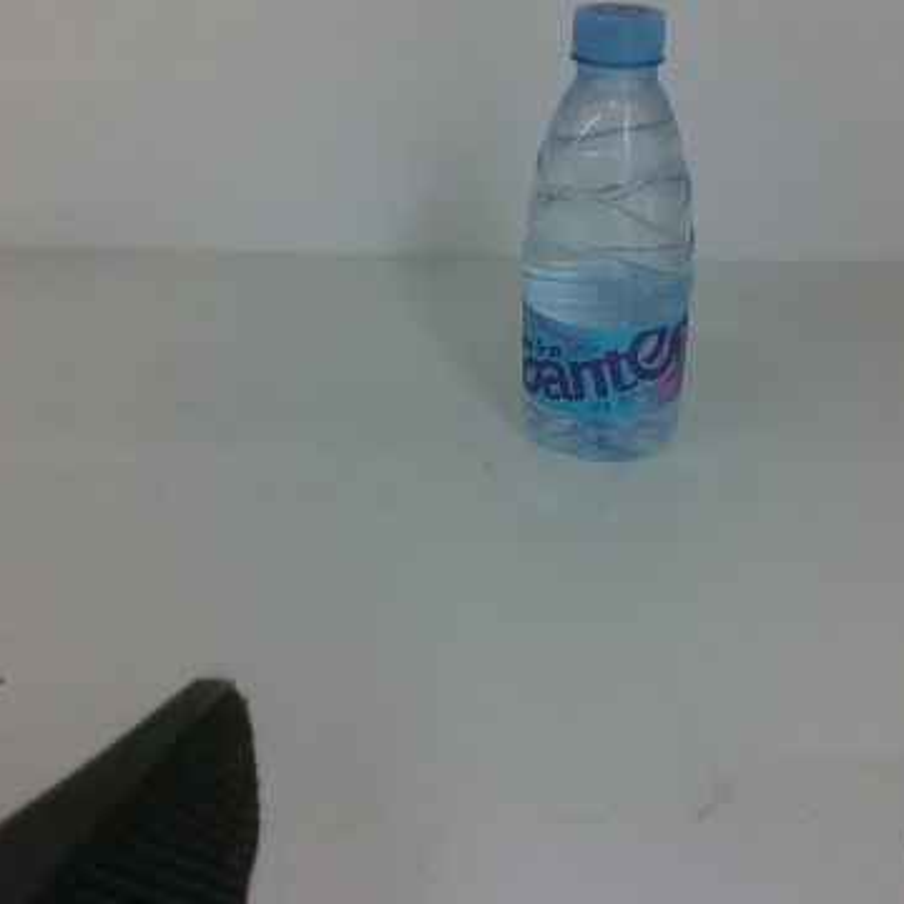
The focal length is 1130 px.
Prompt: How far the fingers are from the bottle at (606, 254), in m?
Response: 0.311 m

